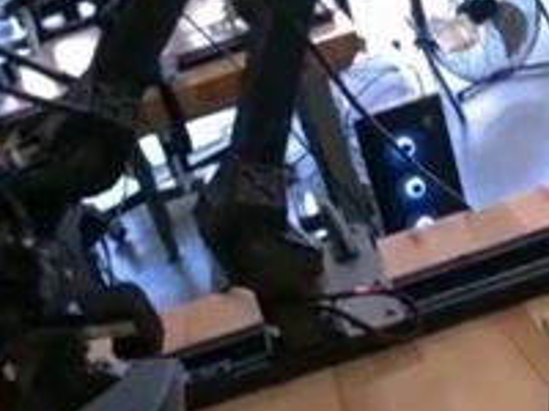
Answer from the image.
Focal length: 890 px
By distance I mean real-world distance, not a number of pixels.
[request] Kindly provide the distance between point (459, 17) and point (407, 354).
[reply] 2.99 m
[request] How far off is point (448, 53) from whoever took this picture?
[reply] 3.55 m
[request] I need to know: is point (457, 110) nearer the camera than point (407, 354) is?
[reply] nope
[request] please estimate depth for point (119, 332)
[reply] 0.57 m
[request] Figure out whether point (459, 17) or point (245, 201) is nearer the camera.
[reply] point (245, 201)
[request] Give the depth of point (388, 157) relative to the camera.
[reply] 2.34 m
